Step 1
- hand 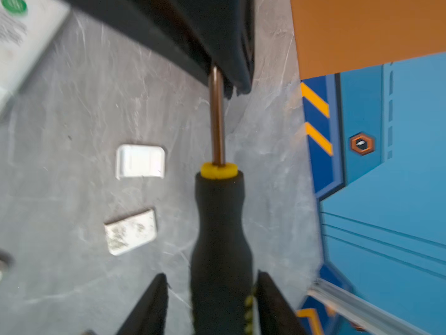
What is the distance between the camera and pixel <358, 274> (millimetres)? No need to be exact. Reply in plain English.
Pixel <358, 274> sits 584 mm from the camera.
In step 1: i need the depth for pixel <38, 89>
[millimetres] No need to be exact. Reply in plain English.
Pixel <38, 89> has a depth from the camera of 179 mm.
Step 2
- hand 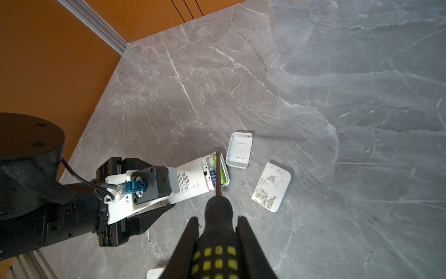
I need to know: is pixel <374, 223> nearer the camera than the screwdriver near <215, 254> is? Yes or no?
no
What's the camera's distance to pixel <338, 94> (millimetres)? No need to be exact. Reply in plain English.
The depth of pixel <338, 94> is 227 mm.
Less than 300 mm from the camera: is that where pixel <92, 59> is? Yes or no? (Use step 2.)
no
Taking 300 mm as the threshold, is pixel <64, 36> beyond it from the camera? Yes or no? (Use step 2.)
yes
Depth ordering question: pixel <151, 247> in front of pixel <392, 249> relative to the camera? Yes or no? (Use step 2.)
no
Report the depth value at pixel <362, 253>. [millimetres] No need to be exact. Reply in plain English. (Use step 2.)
The z-distance from the camera to pixel <362, 253> is 162 mm.
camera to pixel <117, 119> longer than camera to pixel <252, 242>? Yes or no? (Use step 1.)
no
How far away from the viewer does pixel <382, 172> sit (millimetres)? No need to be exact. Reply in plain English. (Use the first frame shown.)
The scene depth at pixel <382, 172> is 436 mm.
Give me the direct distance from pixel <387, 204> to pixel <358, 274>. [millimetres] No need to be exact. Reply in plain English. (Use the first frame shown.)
From pixel <387, 204> to pixel <358, 274> it is 232 mm.
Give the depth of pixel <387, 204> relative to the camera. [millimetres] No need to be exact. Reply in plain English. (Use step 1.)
The camera sees pixel <387, 204> at a depth of 455 mm.
